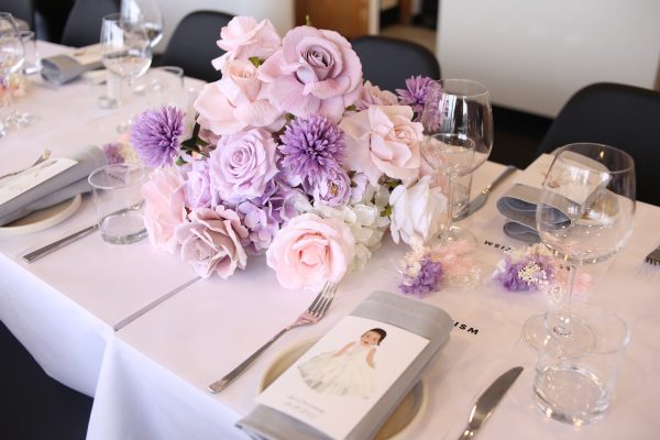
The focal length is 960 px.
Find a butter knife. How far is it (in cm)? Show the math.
Position in the image: (58, 243)
Endpoints: (23, 260), (98, 226)
Size in pixels = sqrt((98 - 23)^2 + (260 - 226)^2) = 82 px
True size ≈ 9.3 cm
Depth = focal length * true size / size in pixels = 960 * 9.3 / 82 = 108.9 cm
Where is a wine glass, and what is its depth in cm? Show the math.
Position in the image: (583, 224)
Endpoints: (559, 334), (601, 145)
Size in pixels = sqrt((601 - 559)^2 + (334 - 145)^2) = 194 px
True size ≈ 18.6 cm
Depth = focal length * true size / size in pixels = 960 * 18.6 / 194 = 92.0 cm
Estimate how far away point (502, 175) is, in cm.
126.1
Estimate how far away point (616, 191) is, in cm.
89.4
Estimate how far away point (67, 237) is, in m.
1.120
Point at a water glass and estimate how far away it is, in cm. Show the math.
Position in the image: (580, 366)
Endpoints: (560, 420), (600, 307)
Size in pixels = sqrt((600 - 560)^2 + (420 - 307)^2) = 120 px
True size ≈ 11.1 cm
Depth = focal length * true size / size in pixels = 960 * 11.1 / 120 = 88.8 cm
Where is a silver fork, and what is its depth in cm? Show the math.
Position in the image: (299, 321)
Endpoints: (211, 392), (336, 290)
Size in pixels = sqrt((336 - 211)^2 + (392 - 290)^2) = 161 px
True size ≈ 16.5 cm
Depth = focal length * true size / size in pixels = 960 * 16.5 / 161 = 98.4 cm
